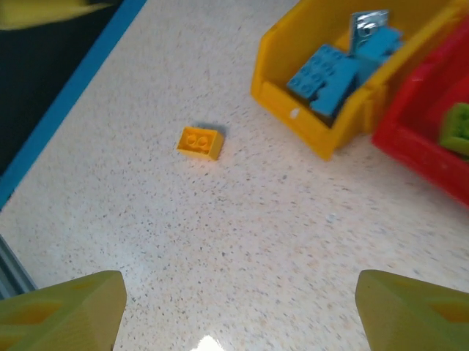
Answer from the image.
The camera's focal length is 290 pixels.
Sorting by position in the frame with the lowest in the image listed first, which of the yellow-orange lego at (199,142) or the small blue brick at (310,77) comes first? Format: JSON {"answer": "the yellow-orange lego"}
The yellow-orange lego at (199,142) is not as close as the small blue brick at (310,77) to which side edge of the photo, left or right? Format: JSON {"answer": "right"}
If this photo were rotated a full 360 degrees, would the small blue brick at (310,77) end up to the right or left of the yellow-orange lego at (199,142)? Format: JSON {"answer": "right"}
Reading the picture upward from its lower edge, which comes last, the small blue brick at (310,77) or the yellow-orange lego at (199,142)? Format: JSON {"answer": "the small blue brick"}
